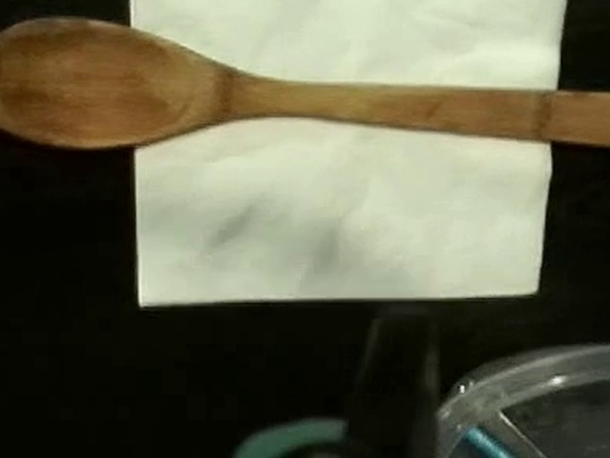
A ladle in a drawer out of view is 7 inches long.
Say the depth of the wooden spoon seen at (81, 83). (Unit: cm) A rough figure will do. Leave out the unit.
Answer: 44
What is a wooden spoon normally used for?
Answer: Stirring food while cooking
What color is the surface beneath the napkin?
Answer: Black or very dark
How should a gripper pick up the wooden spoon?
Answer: Grasp it across the narrow handle and lift it gently.
How far into the scene is the white napkin seen at (344, 221), counting from the camera (cm)? A rough figure will do. Leave out the unit.
Answer: 47
How far is pixel (306, 152) from me, looking through this camera (cm)? A rough figure will do. Leave out the unit.
Answer: 46
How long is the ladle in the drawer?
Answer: The ladle in the drawer is 7 inches long.
